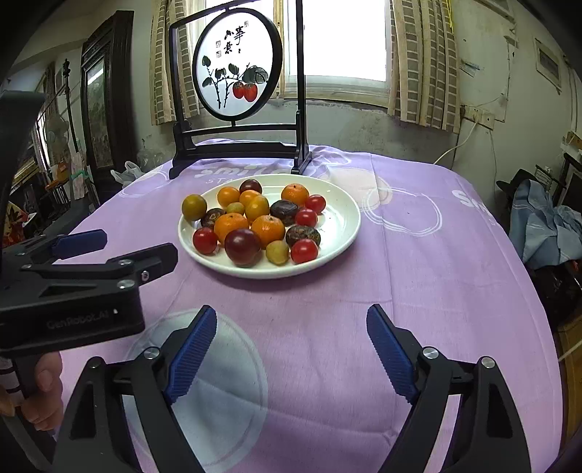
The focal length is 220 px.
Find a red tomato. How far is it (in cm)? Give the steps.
Pixel: (304, 250)
Edge pixels: (290, 254), (317, 246)
Size in pixels = √((317 − 290)² + (254 − 246)²) = 28 px
Real size ≈ 3.0 cm
Depth = focal length × real size ÷ size in pixels = 220 × 3.0 ÷ 28 = 23.6 cm
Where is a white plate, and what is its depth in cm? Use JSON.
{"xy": [338, 225], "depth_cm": 31.7}
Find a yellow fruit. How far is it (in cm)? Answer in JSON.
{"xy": [257, 207], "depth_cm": 30.6}
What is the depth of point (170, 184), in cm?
47.4
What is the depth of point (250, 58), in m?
0.341
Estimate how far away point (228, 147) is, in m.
0.523
